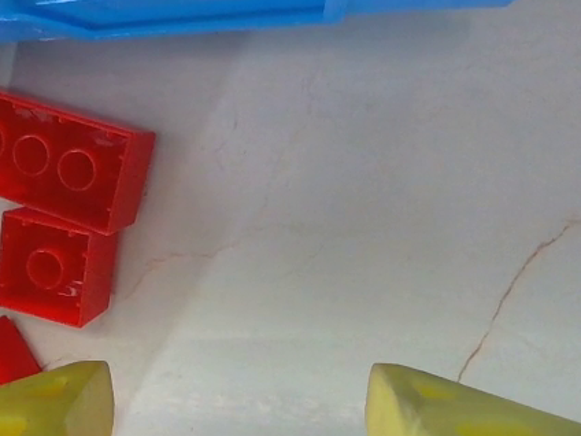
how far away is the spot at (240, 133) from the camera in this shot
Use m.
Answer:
0.170
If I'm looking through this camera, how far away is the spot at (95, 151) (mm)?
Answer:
155
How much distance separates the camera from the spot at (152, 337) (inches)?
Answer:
7.3
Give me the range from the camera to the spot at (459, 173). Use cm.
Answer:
16.4
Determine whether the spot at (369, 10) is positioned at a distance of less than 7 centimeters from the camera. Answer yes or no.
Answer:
no
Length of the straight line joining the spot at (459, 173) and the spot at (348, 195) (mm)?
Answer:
33
